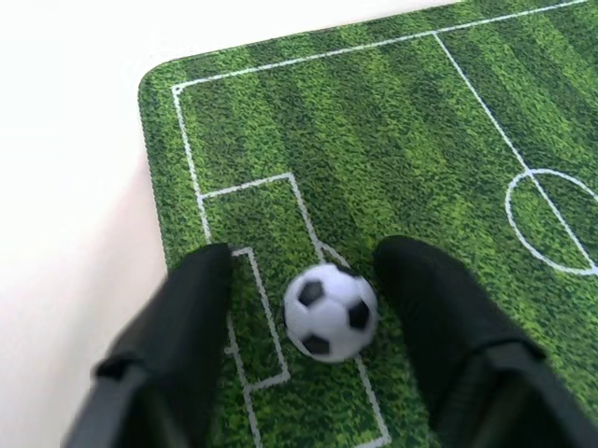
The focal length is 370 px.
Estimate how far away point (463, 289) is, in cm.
7.2
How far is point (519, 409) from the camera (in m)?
0.060
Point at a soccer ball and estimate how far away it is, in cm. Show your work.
Position in the image: (331, 305)
Opposite edges: (331, 264), (331, 362)
Size in pixels = 362 - 264 = 98 px
Actual size ≈ 2.4 cm
Depth = focal length * actual size / size in pixels = 370 * 2.4 / 98 = 9.1 cm
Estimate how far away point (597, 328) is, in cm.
9.7
